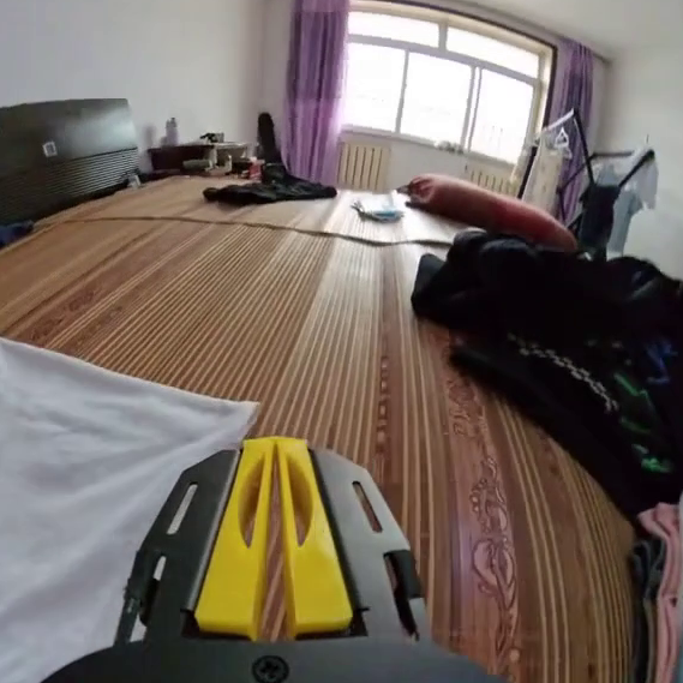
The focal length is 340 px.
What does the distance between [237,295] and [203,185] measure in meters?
1.588

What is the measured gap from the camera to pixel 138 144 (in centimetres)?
235.4

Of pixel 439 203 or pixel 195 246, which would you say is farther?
pixel 439 203

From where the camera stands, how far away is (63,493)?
0.276m

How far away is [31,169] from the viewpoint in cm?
134.0

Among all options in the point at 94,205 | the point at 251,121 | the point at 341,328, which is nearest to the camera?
the point at 341,328

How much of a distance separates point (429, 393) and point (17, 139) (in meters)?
2.411

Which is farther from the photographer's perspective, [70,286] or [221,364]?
[70,286]

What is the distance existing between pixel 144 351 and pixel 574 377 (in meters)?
0.743

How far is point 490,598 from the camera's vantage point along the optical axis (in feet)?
0.854

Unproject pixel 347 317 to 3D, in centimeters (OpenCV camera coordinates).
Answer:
(1.3, -4.9, 69.3)

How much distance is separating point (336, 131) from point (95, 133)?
3564mm

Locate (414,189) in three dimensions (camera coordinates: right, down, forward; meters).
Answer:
(0.421, -0.834, 1.801)

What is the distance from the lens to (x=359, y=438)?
16.90 inches

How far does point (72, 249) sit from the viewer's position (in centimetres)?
89.3

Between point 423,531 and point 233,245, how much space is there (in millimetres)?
920

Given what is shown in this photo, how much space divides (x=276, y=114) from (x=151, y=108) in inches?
105.03

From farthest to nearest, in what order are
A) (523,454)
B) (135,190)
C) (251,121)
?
(251,121)
(135,190)
(523,454)

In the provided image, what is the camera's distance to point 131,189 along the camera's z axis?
1.993 meters

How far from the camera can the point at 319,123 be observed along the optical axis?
4498mm

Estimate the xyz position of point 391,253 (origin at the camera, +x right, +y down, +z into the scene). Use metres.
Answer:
(0.162, -0.274, 1.068)

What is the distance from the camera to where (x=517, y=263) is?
2.071 feet

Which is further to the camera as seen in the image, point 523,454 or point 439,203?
point 439,203
